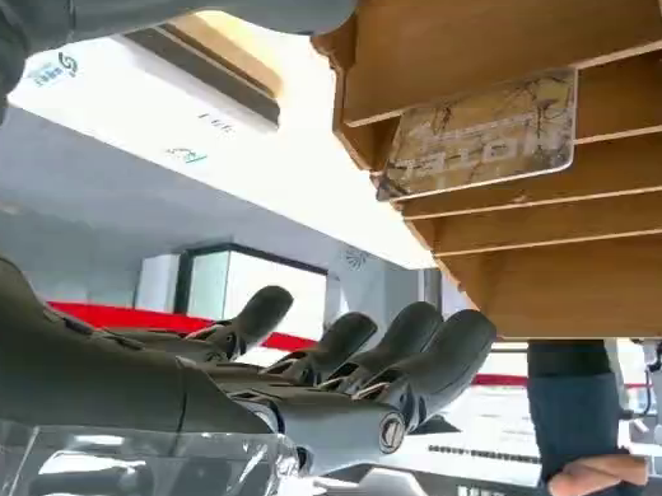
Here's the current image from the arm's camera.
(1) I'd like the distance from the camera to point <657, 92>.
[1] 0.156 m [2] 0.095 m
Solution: [1]
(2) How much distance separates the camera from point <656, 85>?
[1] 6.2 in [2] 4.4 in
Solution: [1]
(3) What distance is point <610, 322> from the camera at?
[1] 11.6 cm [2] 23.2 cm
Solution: [2]
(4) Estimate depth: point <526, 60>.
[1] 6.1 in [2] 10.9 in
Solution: [1]
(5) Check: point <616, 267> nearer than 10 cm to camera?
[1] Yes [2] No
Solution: [2]
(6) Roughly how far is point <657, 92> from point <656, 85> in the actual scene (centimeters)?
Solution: 0.2 cm
